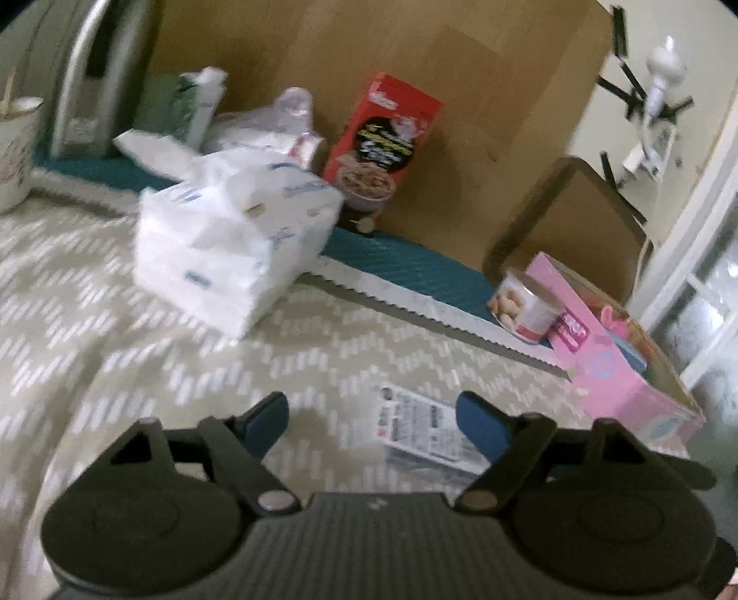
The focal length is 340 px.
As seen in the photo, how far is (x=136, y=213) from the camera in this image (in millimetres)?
216

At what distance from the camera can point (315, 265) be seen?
28.2cm

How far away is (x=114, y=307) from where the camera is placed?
5.81 inches

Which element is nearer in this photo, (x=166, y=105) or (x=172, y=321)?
(x=172, y=321)

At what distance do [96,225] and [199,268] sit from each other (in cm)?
12.4

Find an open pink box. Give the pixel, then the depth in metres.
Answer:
(618, 369), 0.288 metres

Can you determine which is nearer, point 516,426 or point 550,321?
point 516,426

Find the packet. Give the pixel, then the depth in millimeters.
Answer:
[426,431], 179 millimeters

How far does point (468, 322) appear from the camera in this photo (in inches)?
13.26

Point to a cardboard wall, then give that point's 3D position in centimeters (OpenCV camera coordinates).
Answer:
[415,69], at (4.8, -33.0, 36.9)

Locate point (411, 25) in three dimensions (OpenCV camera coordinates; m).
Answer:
(0.043, -0.383, 0.328)

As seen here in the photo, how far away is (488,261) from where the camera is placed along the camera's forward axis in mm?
558

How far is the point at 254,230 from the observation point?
15.4cm

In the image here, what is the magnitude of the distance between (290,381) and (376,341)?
0.261 ft

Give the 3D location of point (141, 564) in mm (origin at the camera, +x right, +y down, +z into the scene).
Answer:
(-38, 39, 34)

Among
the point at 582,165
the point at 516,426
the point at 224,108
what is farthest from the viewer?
the point at 582,165

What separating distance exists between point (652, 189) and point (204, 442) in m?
0.807

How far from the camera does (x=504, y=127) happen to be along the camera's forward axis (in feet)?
1.396

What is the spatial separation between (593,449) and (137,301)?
0.709ft

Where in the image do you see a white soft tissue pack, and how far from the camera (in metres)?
(230,240), 0.154 metres

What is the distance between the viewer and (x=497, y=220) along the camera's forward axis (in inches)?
20.58
